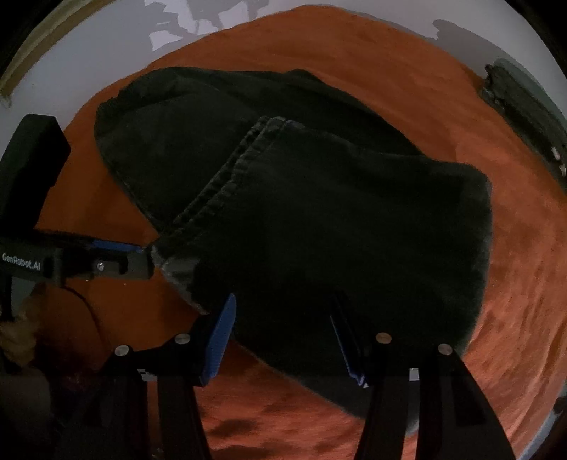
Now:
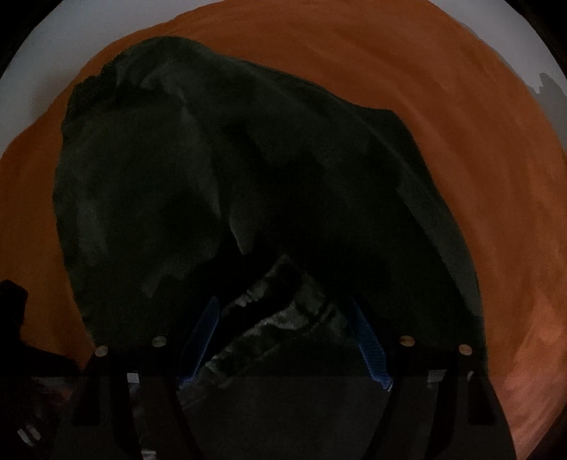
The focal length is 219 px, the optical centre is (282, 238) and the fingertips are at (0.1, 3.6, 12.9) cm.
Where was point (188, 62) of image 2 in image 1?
[191, 75]
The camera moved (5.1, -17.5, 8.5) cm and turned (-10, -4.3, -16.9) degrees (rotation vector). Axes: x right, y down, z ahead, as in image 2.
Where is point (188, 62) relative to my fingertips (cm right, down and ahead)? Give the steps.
In image 1: (191, 75)
Lens distortion: too large to triangulate
Depth ≈ 13.8 cm
Right of the camera ≈ -8.7 cm
Down from the camera ≈ -16.4 cm
From the fingertips = (right, down, depth) − fingertips = (-8.7, -16.4, 13.8) − (0.1, 3.6, 12.9) = (-8.8, -20.0, 0.9) cm
Would the fingertips close on that exact spot? no
